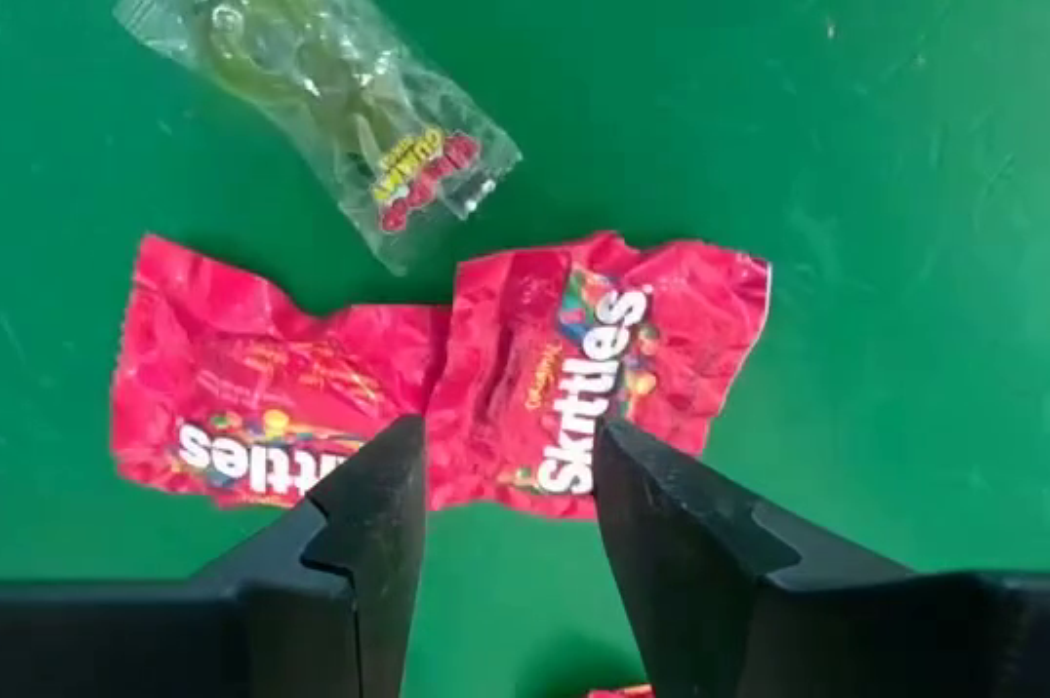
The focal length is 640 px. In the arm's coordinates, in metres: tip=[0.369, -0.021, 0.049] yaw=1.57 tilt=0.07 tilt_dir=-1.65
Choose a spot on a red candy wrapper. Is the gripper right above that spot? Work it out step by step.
Red candy wrapper: at (605, 328)
Where the gripper would land: (521, 365)
Error right in the picture: about 0.018 m
Error up in the picture: about 0.008 m
Picture right, in the arm's axes = (cos(yaw), sin(yaw)) = (cos(1.57), sin(1.57)) = (0.001, 1.000)
Picture up, in the arm's axes = (-sin(yaw), cos(yaw)) = (-1.000, 0.001)
Move = error right * picture right + error up * picture up = 0.018 * (0.001, 1.000) + 0.008 * (-1.000, 0.001) = (-0.008, 0.018) m
Target = tip + move = (0.369, -0.021) + (-0.008, 0.018) = (0.361, -0.003) m
Distance to move = sqrt((-0.008)^2 + 0.018^2) = 0.01970 m
Lined up (within 0.02 m)? 0.01970 < 0.02, so yes
